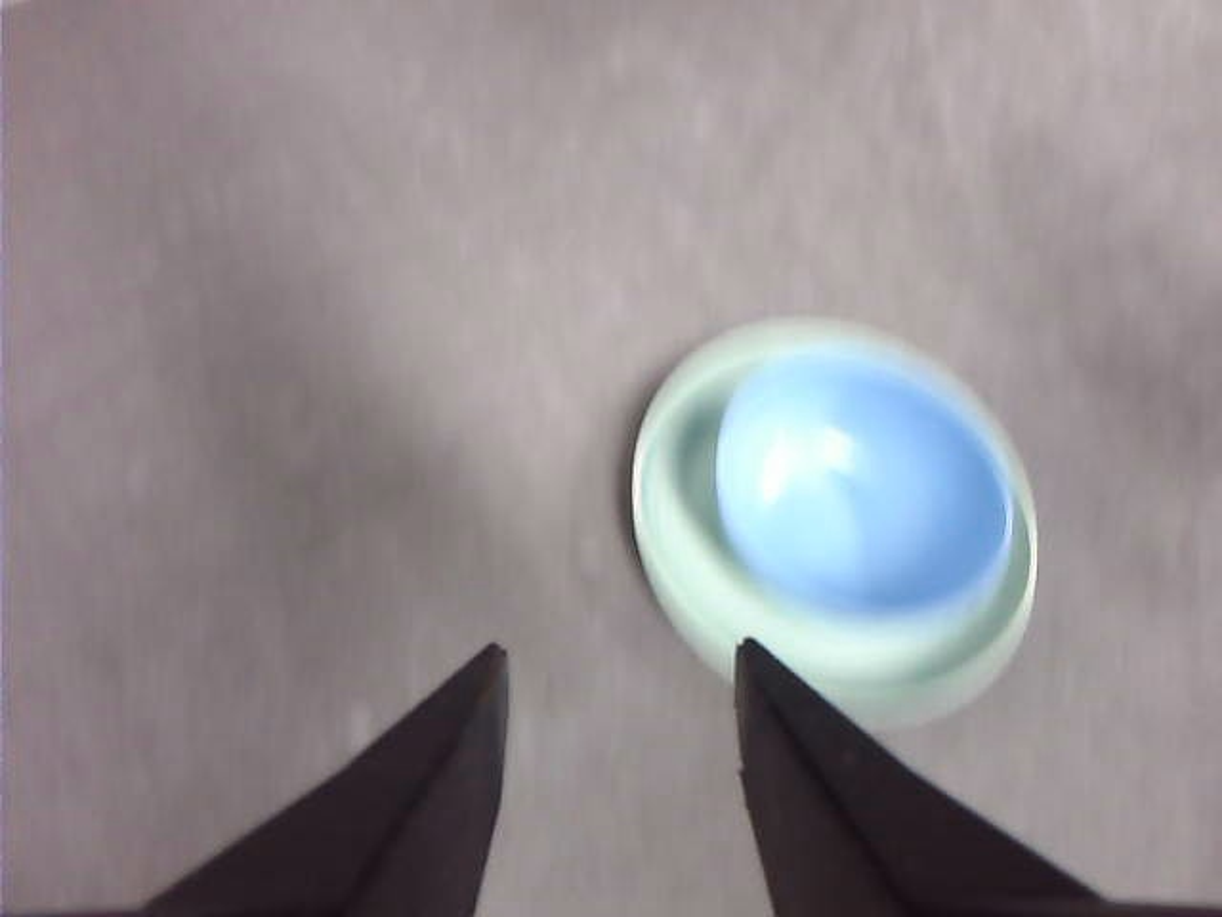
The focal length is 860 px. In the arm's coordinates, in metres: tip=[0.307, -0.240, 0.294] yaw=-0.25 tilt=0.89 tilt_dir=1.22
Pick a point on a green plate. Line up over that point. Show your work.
Green plate: pixel (905, 669)
Where the gripper would land: (553, 860)
Gap right in the picture ≈ 0.165 m
Gap up in the picture ≈ 0.084 m
Picture right, in the arm's axes = (cos(yaw), sin(yaw)) = (cos(-0.25), sin(-0.25)) = (0.969, -0.247)
Picture up, in the arm's axes = (-sin(yaw), cos(yaw)) = (0.247, 0.969)
Move = gap right × picture right + gap up × picture up = 0.165 × (0.969, -0.247) + 0.084 × (0.247, 0.969) = (0.181, 0.041) m
Target = tip + move = (0.307, -0.240) + (0.181, 0.041) = (0.488, -0.199) m
Length of the move = √(0.181² + 0.041²) = 0.186 m
Lined up before moving (within 0.02 m)? 0.186 ≥ 0.02, so no
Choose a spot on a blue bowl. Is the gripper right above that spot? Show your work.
Blue bowl: pixel (863, 488)
Where the gripper would land: (553, 860)
Gap right in the picture ≈ 0.153 m
Gap up in the picture ≈ 0.173 m
Picture right, in the arm's axes = (cos(yaw), sin(yaw)) = (cos(-0.25), sin(-0.25)) = (0.969, -0.247)
Picture up, in the arm's axes = (-sin(yaw), cos(yaw)) = (0.247, 0.969)
Move = gap right × picture right + gap up × picture up = 0.153 × (0.969, -0.247) + 0.173 × (0.247, 0.969) = (0.191, 0.130) m
Target = tip + move = (0.307, -0.240) + (0.191, 0.130) = (0.498, -0.110) m
Length of the move = √(0.191² + 0.130²) = 0.231 m
Lined up (within 0.02 m)? 0.231 ≥ 0.02, so no
